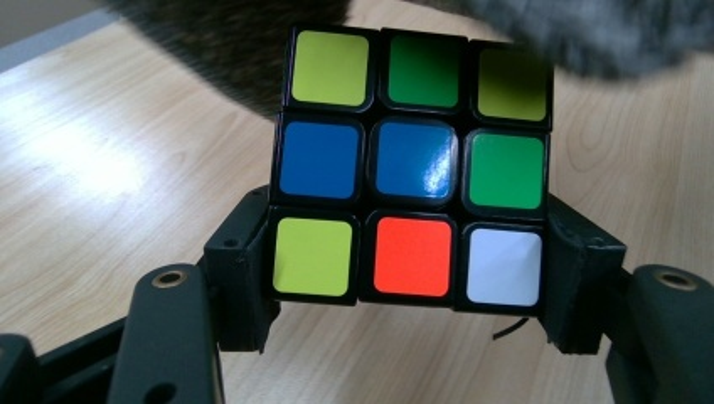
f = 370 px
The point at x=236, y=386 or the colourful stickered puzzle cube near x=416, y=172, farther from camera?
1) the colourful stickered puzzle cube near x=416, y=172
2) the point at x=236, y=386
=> 2) the point at x=236, y=386
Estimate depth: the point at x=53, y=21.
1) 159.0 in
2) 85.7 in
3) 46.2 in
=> 3) 46.2 in
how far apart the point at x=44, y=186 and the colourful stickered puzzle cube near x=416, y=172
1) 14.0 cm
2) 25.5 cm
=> 2) 25.5 cm
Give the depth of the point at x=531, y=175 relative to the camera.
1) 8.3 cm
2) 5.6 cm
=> 1) 8.3 cm
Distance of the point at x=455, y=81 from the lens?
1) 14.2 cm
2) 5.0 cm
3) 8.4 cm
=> 3) 8.4 cm
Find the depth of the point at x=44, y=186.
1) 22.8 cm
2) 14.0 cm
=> 1) 22.8 cm
